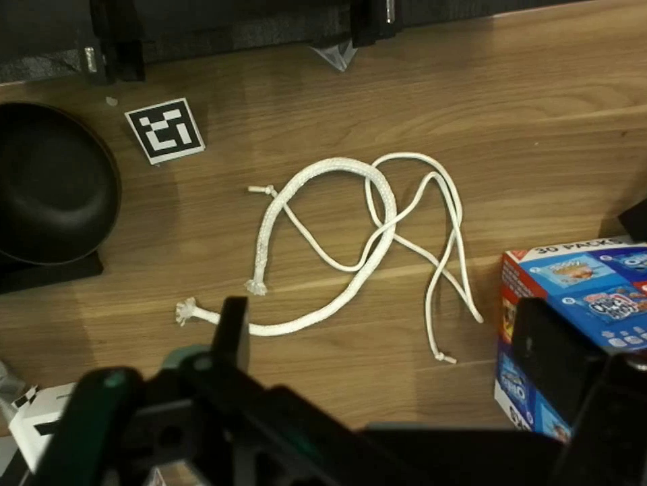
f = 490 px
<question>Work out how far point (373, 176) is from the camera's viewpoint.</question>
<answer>I'd say 579 millimeters.</answer>
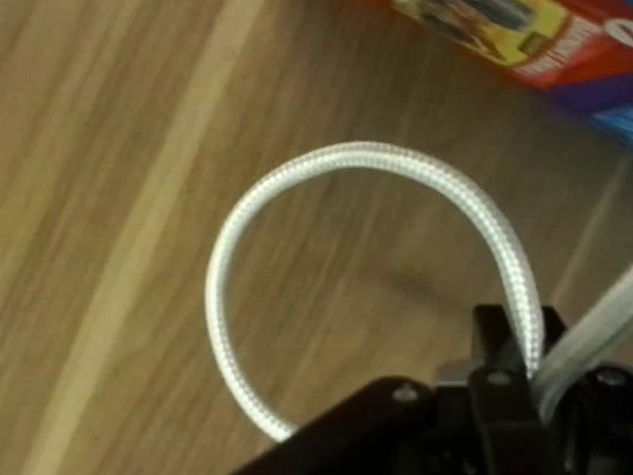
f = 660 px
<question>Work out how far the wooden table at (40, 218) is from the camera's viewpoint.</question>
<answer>I'd say 236 millimeters.</answer>
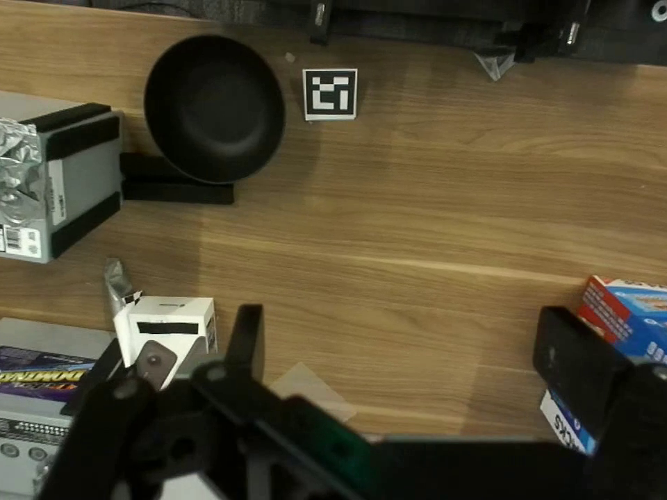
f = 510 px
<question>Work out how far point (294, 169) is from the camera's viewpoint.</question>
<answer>I'd say 691 millimeters.</answer>
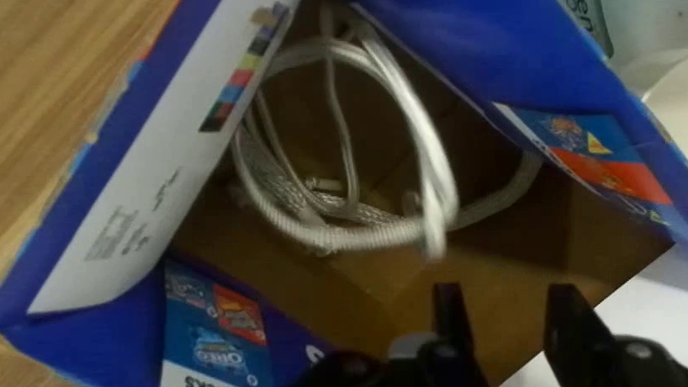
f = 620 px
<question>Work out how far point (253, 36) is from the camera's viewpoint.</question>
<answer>I'd say 162 millimeters.</answer>
